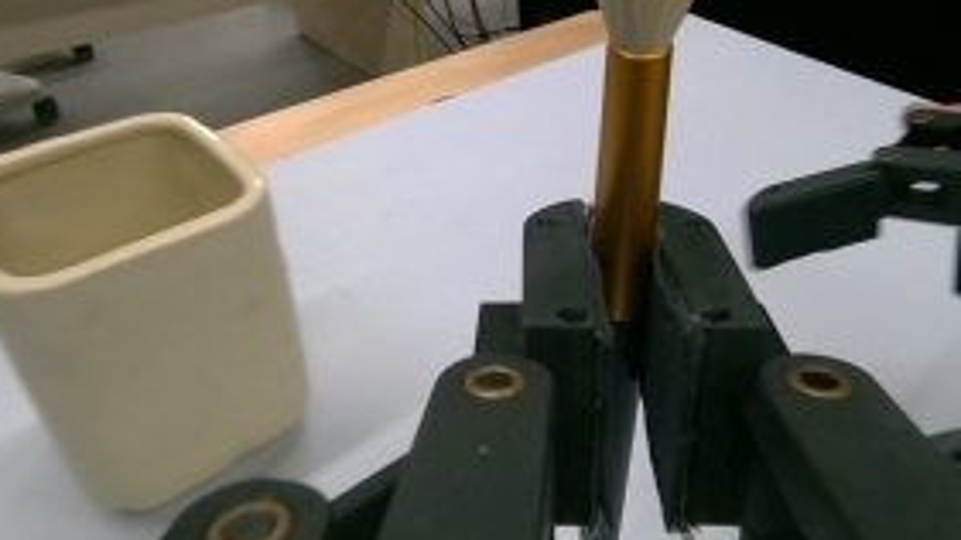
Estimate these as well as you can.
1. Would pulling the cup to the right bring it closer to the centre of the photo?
yes
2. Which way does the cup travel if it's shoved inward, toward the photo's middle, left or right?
right
